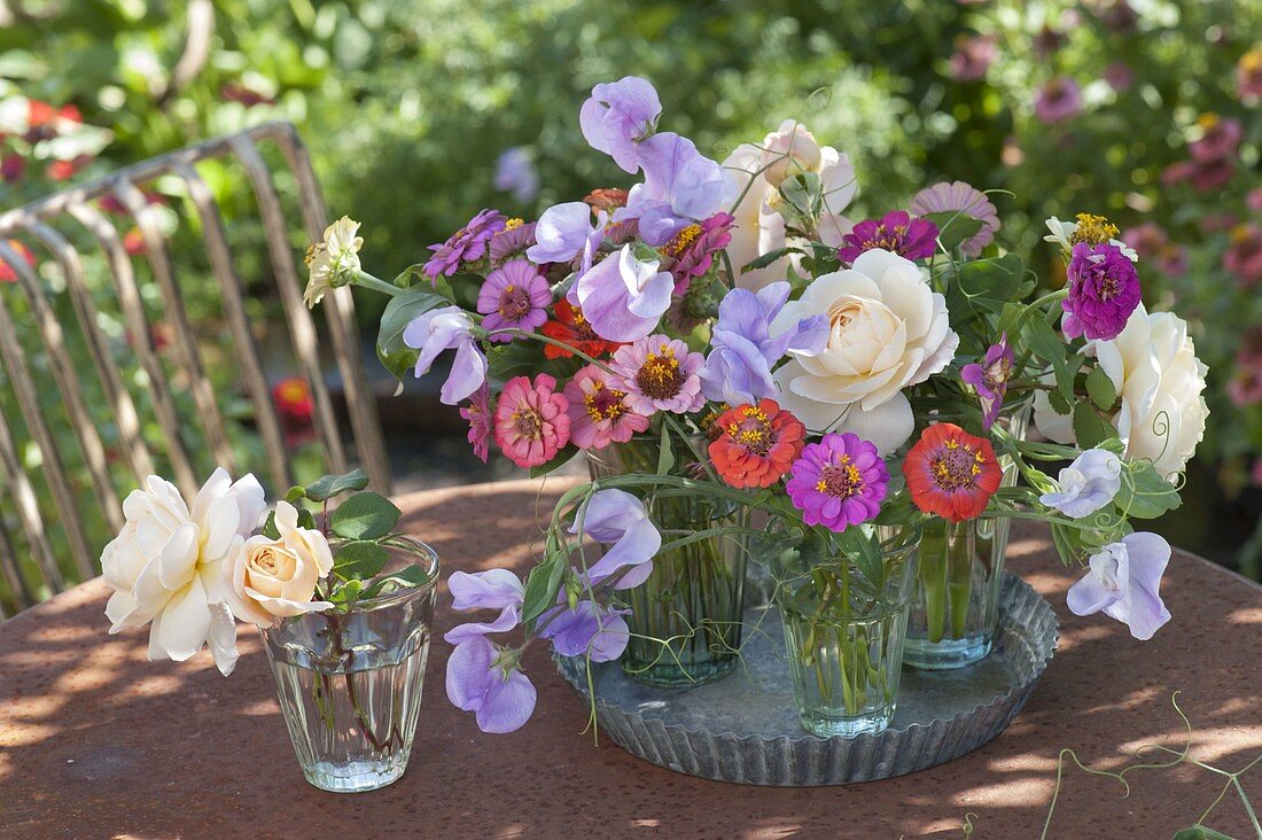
Q1. Tell me if the pale violet sweet pea at (x=755, y=345) is wider than 0.023 m.
A1. yes

Q2. Tell me if the small glass jar at (x=356, y=678) is wider than 0.041 m.
A2. yes

Q3. Quick question, how long is the bouquet of flowers at (x=787, y=405), in m? No need to be exact. Tell me briefly.
A3. It measures roughly 0.38 m.

Q4. From the cream rose bloom at (x=181, y=565), how far is the pale violet sweet pea at (x=755, y=345), in m? No need to be exact. Tell me briefly.
A4. About 0.25 m.

Q5. Looking at this picture, how long is the small glass jar at (x=356, y=678), in m? No need to be exact. Tell me briefly.
A5. Estimated 0.12 m.

Q6. From the image, estimate how long the clear drinking glass at (x=961, y=578) really is. Answer in m. No need to be exact. Tell me briefly.
A6. 0.13 m or so.

Q7. What would a ruler say the cream rose bloom at (x=181, y=565) is, lengthwise, in m? No need to be exact. Tell me briefly.
A7. Roughly 0.08 m.

